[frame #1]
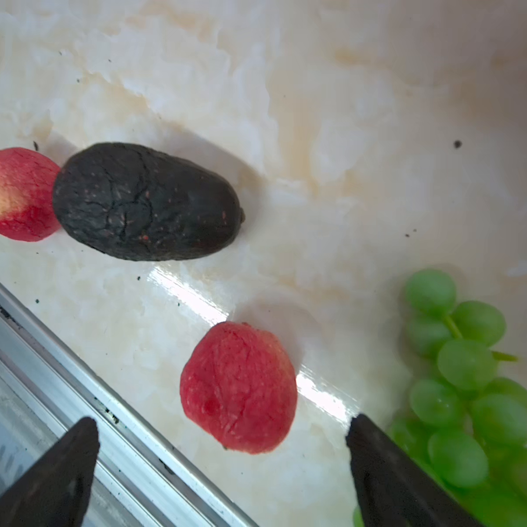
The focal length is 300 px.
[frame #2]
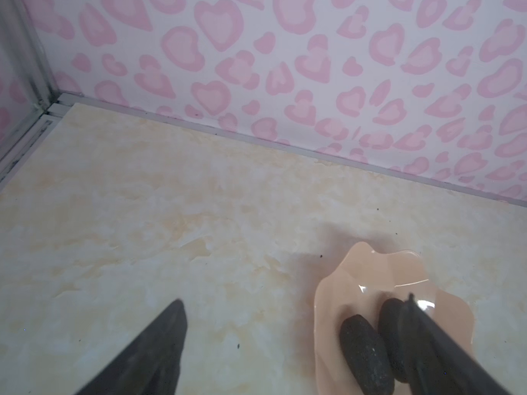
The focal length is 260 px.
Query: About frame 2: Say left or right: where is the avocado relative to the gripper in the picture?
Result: Right.
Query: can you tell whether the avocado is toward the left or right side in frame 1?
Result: Left.
